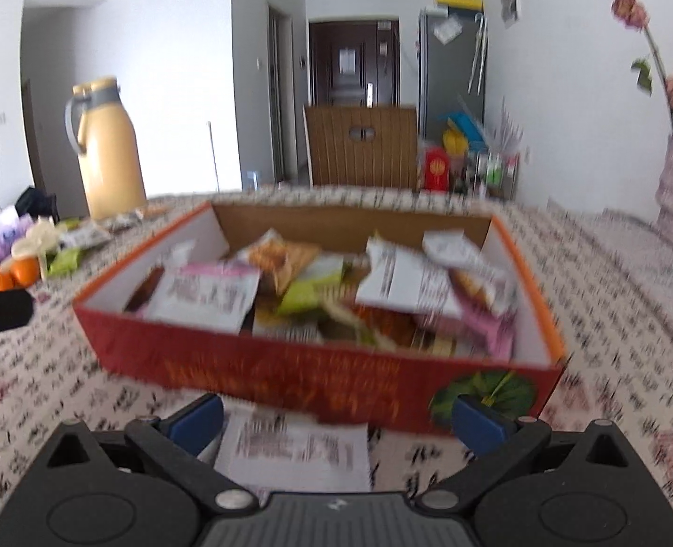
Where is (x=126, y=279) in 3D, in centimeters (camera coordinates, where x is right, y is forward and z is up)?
(-18.0, 26.3, 0.0)

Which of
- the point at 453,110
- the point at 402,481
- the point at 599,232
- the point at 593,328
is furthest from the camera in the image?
the point at 453,110

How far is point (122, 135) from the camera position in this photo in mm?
581

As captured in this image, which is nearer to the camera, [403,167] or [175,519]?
[175,519]

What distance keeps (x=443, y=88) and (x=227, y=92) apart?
68.38 inches

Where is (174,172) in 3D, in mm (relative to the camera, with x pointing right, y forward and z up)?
(-1413, 2786, 922)

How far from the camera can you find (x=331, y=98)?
4296 mm

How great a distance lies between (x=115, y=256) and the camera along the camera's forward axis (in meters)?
0.451

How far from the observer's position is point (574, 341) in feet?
0.852

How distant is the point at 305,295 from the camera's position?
0.256 metres

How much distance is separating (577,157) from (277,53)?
3418mm

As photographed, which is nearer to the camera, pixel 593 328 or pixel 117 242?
pixel 593 328

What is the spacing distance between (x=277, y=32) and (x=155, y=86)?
1643 mm

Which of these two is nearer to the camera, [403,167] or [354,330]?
[354,330]

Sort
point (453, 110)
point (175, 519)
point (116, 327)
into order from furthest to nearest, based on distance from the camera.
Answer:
1. point (453, 110)
2. point (116, 327)
3. point (175, 519)

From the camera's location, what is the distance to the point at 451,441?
185mm

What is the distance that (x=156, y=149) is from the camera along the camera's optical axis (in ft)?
8.862

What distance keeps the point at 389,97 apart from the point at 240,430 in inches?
186.18

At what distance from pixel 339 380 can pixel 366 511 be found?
0.416 feet

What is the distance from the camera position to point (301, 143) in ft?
13.287

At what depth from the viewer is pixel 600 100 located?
83.9 centimetres

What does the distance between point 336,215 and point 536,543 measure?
1.153ft

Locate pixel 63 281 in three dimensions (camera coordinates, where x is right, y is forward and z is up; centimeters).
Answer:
(-39.0, 39.0, 0.2)
